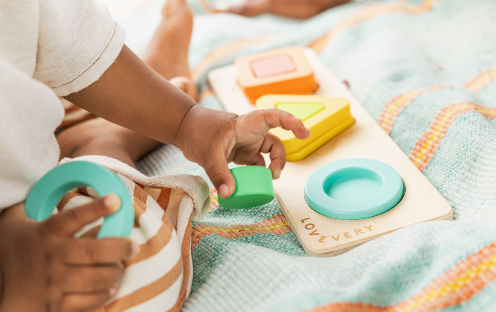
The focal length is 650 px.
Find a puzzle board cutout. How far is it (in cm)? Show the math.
Position in the image: (341, 148)
Endpoints: (216, 68), (406, 225)
Span in the image = sqrt((406 - 216)^2 + (225 - 68)^2) = 246 px
Actual span: about 20.9 cm
Depth = focal length * actual span / span in the image = 650 * 20.9 / 246 = 55.2 cm
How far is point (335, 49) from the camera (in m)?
0.757
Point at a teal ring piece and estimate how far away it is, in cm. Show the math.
Position in the image: (78, 179)
Endpoints: (36, 184), (133, 206)
Span in the image = sqrt((133 - 36)^2 + (206 - 184)^2) = 99 px
Actual span: about 6.5 cm
Depth = focal length * actual span / span in the image = 650 * 6.5 / 99 = 42.7 cm
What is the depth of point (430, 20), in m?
0.761
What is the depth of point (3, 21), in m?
0.469
